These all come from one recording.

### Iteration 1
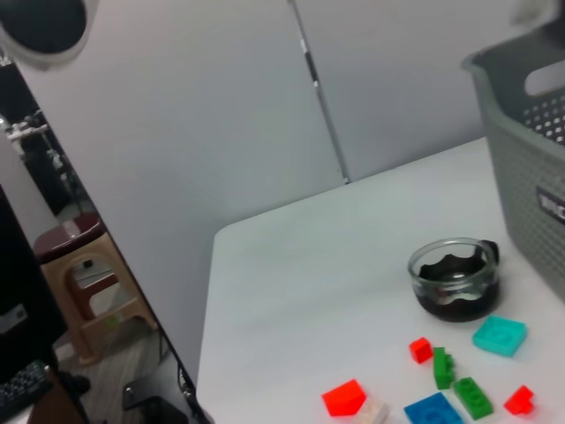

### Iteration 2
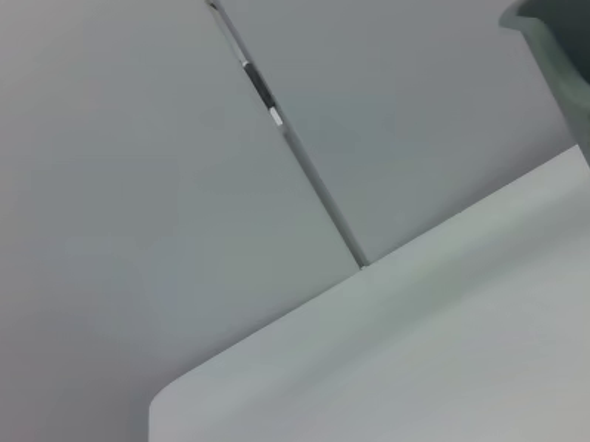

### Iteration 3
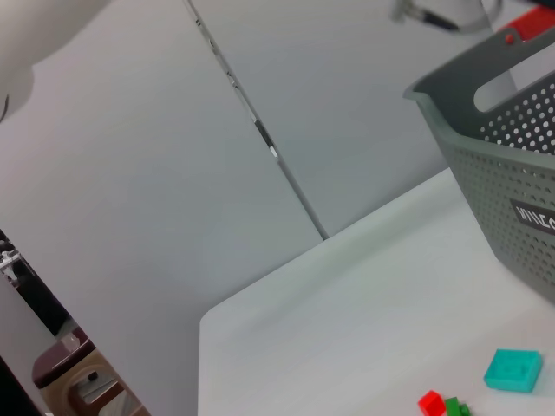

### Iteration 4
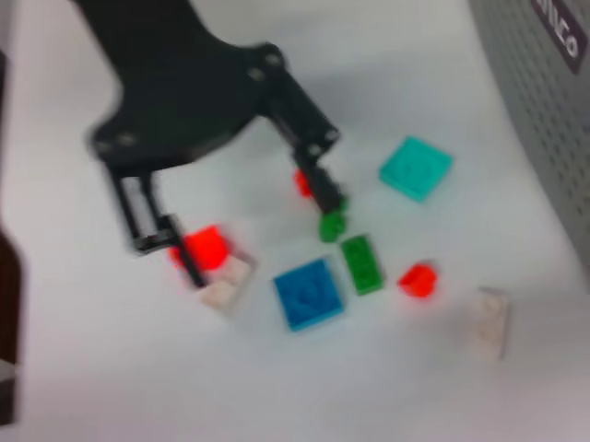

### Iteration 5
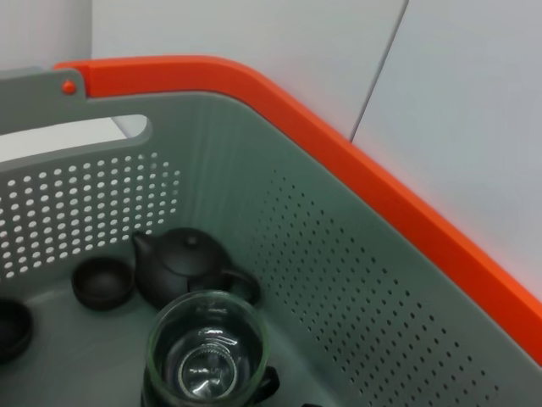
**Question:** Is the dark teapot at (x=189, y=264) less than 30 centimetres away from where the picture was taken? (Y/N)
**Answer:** N

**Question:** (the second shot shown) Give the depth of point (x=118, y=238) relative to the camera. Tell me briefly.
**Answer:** I'd estimate 75.9 centimetres.

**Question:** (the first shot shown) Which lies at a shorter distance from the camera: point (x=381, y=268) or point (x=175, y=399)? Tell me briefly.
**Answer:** Point (x=381, y=268) is the nearer one.

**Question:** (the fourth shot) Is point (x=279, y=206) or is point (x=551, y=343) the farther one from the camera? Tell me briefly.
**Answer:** Point (x=279, y=206) is further away.

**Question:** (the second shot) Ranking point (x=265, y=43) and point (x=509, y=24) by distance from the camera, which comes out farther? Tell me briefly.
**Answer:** Farther: point (x=265, y=43)

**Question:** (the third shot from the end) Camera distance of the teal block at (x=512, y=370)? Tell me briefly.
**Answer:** About 38.5 centimetres from the camera.

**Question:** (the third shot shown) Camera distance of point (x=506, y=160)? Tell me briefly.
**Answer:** Maybe 34.4 centimetres.

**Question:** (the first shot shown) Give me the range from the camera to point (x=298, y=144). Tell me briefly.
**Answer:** Depth: 80.9 centimetres.

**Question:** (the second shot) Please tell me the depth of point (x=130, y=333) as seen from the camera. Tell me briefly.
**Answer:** Around 78.7 centimetres.

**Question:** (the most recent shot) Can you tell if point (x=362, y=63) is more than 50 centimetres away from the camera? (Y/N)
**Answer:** N

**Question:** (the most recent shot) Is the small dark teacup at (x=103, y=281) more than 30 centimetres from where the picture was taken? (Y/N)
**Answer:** Y

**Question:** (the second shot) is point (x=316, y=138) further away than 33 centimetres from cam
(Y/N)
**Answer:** Y

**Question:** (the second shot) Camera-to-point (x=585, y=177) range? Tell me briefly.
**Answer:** 72.3 centimetres from the camera.

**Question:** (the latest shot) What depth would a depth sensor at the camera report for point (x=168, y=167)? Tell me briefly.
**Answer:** About 42.7 centimetres from the camera.

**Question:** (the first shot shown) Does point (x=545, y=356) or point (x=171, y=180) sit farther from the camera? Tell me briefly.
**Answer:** Point (x=171, y=180) sits farther back.

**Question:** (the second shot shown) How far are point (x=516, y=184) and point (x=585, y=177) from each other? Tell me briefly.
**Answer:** About 7.3 centimetres, straight-line.

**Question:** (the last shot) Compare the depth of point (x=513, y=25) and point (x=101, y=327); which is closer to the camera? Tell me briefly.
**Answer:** The closer one is point (x=513, y=25).

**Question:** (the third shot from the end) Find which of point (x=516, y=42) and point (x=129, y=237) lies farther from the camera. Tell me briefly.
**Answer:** Point (x=129, y=237) is deeper.

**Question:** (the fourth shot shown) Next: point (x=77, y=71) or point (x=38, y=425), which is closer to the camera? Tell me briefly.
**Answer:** Pretty sure it's point (x=38, y=425).

